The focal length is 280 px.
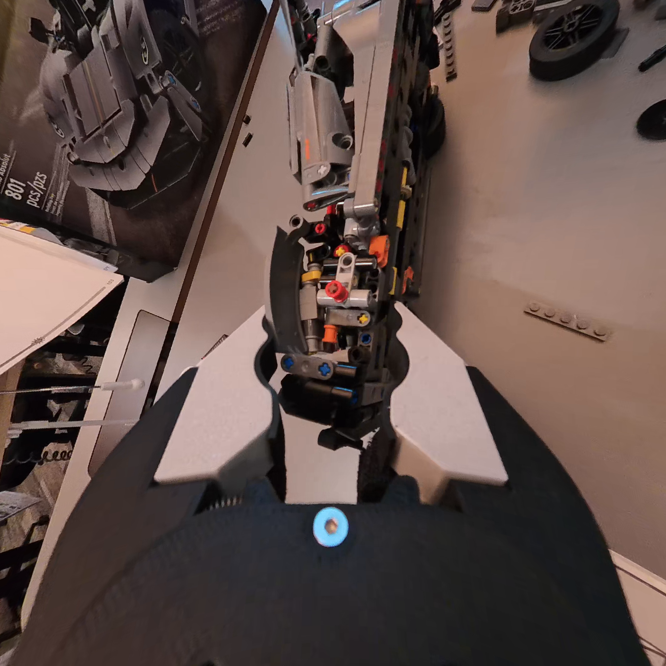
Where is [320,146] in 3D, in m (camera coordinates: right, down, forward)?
(-0.005, -0.080, 0.120)

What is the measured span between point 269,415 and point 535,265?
188mm

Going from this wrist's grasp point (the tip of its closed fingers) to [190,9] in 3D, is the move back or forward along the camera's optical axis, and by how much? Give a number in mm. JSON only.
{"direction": "forward", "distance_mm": 168}

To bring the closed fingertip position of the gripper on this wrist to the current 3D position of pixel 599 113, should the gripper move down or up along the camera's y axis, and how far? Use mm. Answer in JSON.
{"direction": "up", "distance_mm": 119}

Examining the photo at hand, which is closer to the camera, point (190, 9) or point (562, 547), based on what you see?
point (562, 547)

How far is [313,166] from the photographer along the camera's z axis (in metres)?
0.12

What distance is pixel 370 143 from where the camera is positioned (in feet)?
0.36

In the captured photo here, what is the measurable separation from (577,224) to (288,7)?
0.666 feet

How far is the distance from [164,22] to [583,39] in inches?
15.56

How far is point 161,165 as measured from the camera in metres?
0.34

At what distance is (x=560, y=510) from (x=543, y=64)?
26.2 centimetres

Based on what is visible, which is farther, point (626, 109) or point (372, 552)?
point (626, 109)

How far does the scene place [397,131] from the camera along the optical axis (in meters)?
0.13

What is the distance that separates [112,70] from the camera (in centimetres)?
28.3

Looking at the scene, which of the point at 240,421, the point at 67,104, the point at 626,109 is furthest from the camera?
the point at 67,104

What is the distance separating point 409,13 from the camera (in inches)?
5.23

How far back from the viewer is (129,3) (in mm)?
278

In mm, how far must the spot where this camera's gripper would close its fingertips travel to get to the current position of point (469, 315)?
100

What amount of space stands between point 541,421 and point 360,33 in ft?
0.70

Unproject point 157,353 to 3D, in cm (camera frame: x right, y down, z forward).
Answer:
(-23.7, 2.7, 37.7)

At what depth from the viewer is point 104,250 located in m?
0.33

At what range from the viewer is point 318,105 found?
123 millimetres

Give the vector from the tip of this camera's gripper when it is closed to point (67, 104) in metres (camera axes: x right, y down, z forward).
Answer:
(-0.252, -0.201, 0.114)

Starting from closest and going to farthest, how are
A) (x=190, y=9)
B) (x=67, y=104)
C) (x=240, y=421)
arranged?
(x=240, y=421) < (x=67, y=104) < (x=190, y=9)

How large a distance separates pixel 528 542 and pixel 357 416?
71 mm

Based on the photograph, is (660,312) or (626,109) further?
(626,109)

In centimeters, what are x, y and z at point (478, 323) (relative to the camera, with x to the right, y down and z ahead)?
(9.7, -0.6, 18.6)
